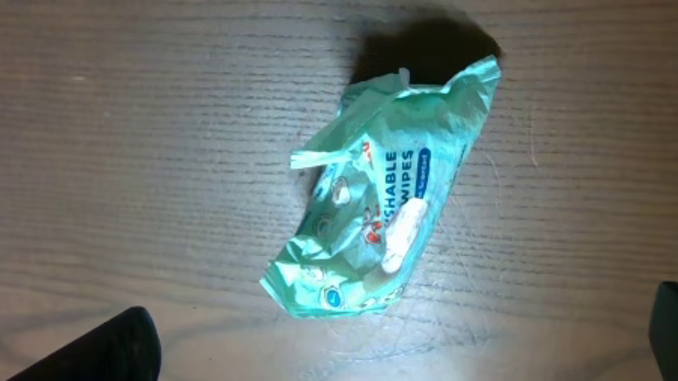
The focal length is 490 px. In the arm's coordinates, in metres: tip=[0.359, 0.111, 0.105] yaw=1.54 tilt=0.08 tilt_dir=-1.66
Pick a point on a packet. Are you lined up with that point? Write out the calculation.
Packet: at (381, 192)
Where the gripper would land: (407, 176)
Offset right in the picture ≈ -0.008 m
Offset up in the picture ≈ -0.004 m
Picture right, in the arm's axes = (cos(yaw), sin(yaw)) = (cos(1.54), sin(1.54)) = (0.031, 1.000)
Picture up, in the arm's axes = (-sin(yaw), cos(yaw)) = (-1.000, 0.031)
Move = offset right · picture right + offset up · picture up = -0.008 · (0.031, 1.000) + (-0.004) · (-1.000, 0.031) = (0.004, -0.008) m
New position = tip + move = (0.359, 0.111) + (0.004, -0.008) = (0.363, 0.103) m
Length of the move = √(0.004² + (-0.008)²) = 0.009 m
Lined up (within 0.02 m)? 0.009 < 0.02, so yes
